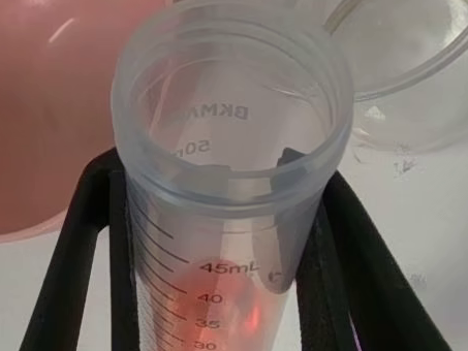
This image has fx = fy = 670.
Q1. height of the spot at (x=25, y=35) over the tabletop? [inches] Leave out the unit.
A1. 0.8

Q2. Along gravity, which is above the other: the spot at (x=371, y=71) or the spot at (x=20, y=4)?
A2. spot at (x=20, y=4)

